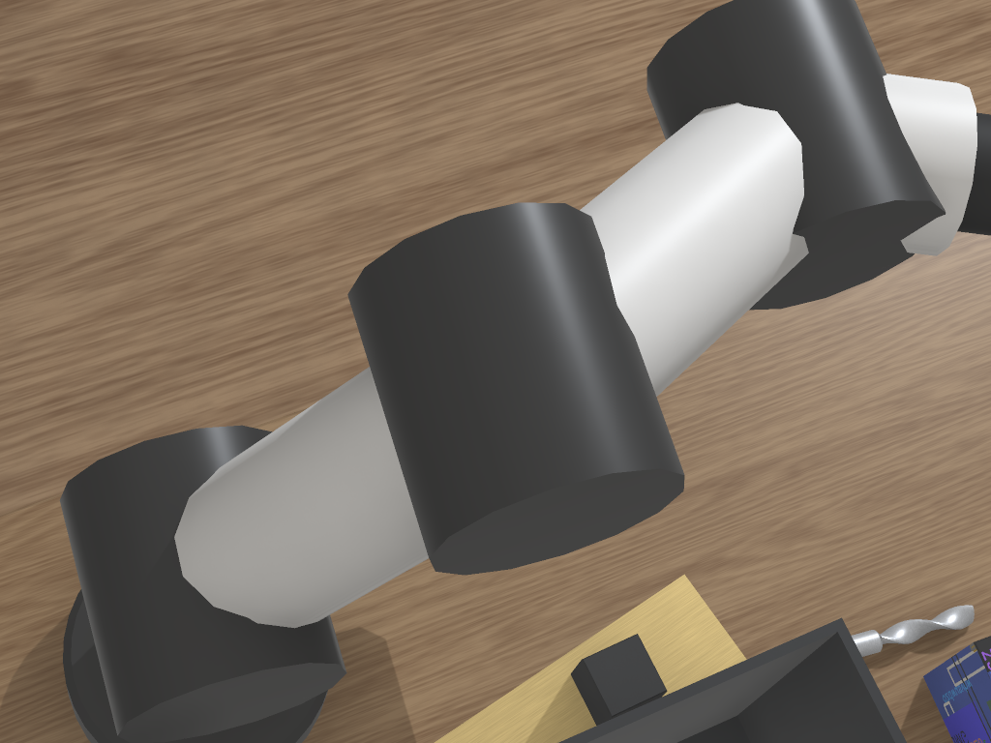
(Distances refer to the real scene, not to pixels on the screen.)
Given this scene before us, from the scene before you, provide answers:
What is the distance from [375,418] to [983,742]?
0.42 metres

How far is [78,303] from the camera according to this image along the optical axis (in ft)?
6.29

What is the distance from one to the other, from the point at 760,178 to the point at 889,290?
0.35 m

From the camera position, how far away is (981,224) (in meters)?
0.85

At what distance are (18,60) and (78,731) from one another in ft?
3.95

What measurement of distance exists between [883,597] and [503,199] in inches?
41.53

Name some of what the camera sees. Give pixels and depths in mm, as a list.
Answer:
- block [617, 679]: 965 mm

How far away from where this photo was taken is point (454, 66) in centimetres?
208.2

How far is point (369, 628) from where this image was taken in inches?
38.98

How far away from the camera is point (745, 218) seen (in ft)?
2.53

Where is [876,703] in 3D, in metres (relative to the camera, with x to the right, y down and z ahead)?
(0.163, 0.142, 0.834)

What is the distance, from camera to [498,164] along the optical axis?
2.04 metres

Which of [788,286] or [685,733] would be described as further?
[685,733]

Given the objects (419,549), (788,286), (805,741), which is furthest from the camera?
(805,741)

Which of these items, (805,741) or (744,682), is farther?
(805,741)

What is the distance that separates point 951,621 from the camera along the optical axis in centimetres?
102.8

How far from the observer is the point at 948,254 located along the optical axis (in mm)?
1124

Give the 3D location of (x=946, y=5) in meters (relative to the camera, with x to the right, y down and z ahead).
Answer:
(0.511, -0.414, 2.208)
